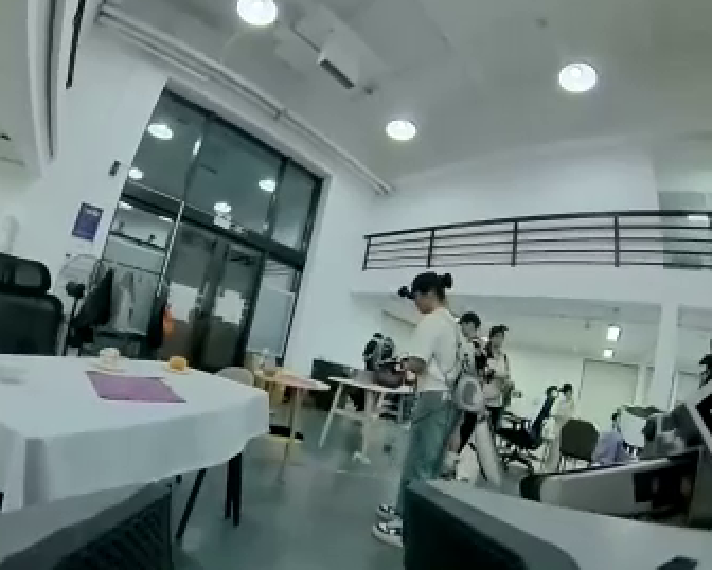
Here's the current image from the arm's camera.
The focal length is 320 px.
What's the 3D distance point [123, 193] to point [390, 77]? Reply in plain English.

Estimated: 14.9 feet.

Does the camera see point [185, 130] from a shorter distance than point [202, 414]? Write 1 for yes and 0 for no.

0

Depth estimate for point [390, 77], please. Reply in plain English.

Around 16.1 feet.

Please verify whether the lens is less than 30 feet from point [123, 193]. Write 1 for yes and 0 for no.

1

